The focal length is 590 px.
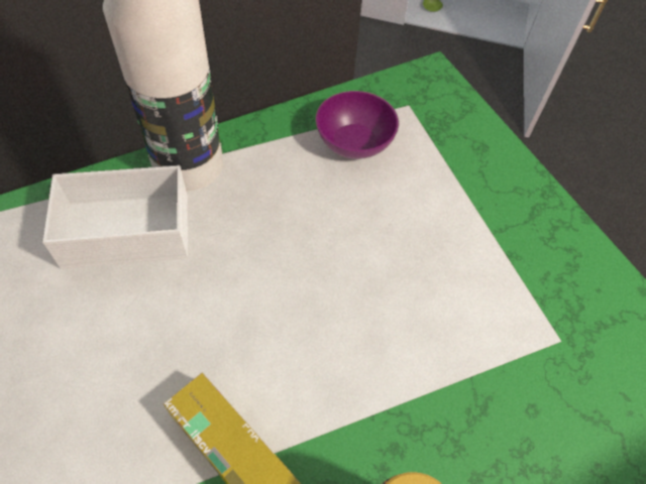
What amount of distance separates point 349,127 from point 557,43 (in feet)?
3.935

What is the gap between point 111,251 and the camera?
640mm

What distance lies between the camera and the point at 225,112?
3.694ft

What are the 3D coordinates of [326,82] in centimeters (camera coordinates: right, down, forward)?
(0.7, -32.6, 119.2)

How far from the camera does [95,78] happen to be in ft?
3.063

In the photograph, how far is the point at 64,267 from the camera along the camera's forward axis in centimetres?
65.5

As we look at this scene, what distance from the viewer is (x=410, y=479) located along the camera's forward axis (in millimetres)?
440

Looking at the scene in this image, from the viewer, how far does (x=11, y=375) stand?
0.589 meters

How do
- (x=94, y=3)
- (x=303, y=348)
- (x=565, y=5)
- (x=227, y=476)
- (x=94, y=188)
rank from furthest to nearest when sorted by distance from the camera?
(x=565, y=5) > (x=94, y=3) > (x=94, y=188) > (x=303, y=348) > (x=227, y=476)

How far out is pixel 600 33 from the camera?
2208 millimetres

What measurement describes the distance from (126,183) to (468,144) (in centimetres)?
44.1

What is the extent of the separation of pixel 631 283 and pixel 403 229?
0.886 ft

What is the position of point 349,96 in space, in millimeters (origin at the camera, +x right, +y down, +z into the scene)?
(35, -193, 776)

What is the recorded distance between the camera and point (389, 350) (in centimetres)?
62.2

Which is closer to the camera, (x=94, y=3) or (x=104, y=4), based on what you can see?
(x=104, y=4)

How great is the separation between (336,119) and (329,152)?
51mm

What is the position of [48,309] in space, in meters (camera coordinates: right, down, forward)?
(-0.295, 0.072, 0.630)

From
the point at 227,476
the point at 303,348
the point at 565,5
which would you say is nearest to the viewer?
the point at 227,476

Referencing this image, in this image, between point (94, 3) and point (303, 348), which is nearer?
point (303, 348)

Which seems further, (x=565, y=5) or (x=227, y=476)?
(x=565, y=5)

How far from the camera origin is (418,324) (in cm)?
64.0

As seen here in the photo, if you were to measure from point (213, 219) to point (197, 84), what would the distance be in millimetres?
169

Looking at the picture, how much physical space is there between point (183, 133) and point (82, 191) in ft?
0.485
